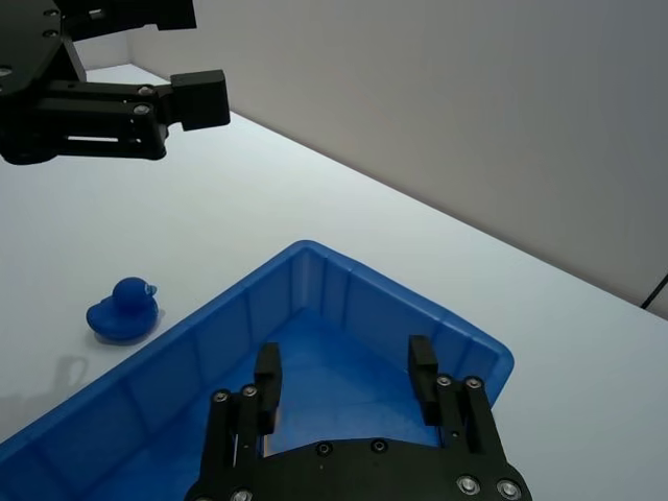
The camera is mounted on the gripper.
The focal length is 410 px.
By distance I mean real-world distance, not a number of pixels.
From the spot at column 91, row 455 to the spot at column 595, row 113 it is 463 millimetres.
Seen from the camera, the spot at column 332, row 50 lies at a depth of 519 millimetres.
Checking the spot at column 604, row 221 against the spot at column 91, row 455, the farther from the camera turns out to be the spot at column 604, row 221.
